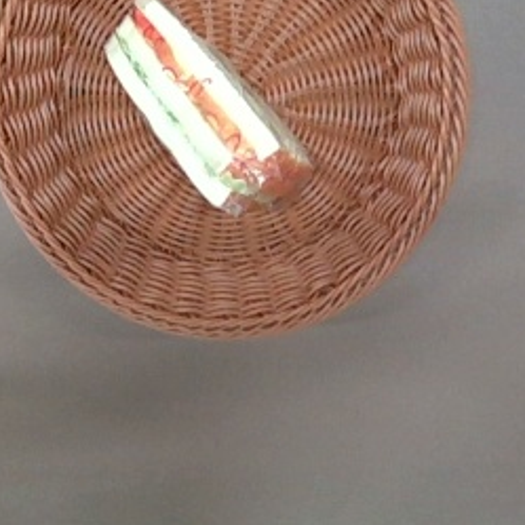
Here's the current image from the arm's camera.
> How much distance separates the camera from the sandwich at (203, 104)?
44.5 centimetres
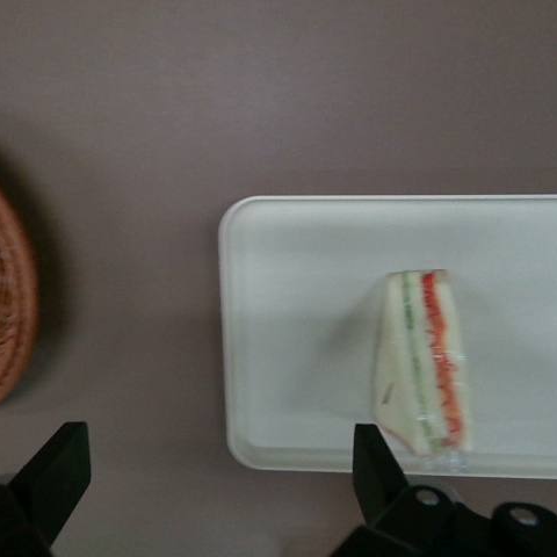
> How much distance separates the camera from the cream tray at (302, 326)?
40.7 centimetres
